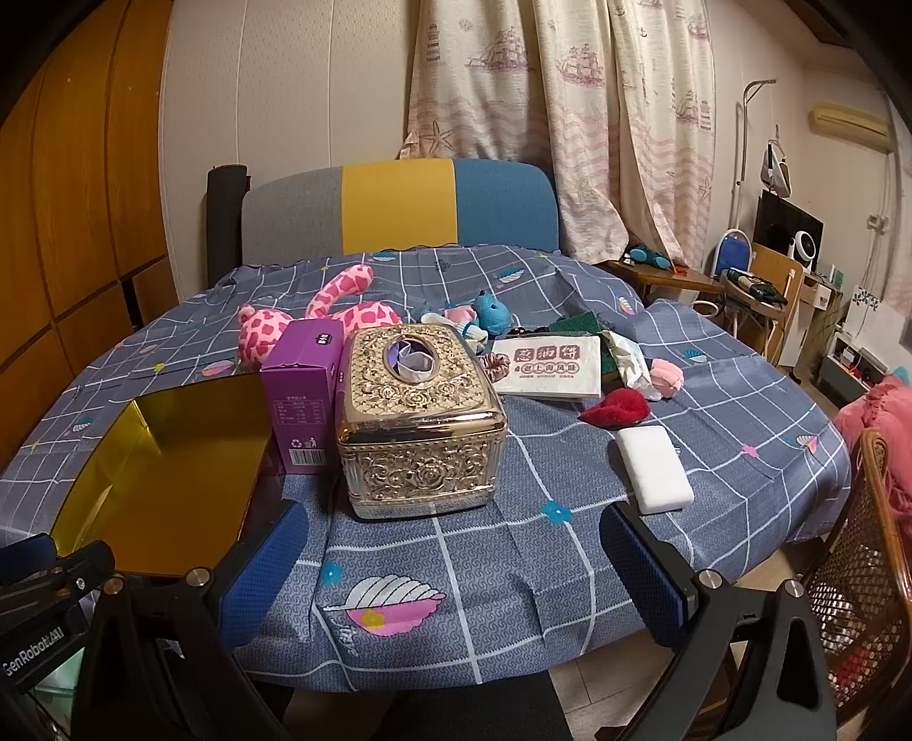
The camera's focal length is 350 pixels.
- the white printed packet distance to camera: 0.417 m
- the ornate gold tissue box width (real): 0.113 m
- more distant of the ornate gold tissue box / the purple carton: the purple carton
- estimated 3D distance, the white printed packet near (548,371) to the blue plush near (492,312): 0.174 m
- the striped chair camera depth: 1.001 m
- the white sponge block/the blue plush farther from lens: the blue plush
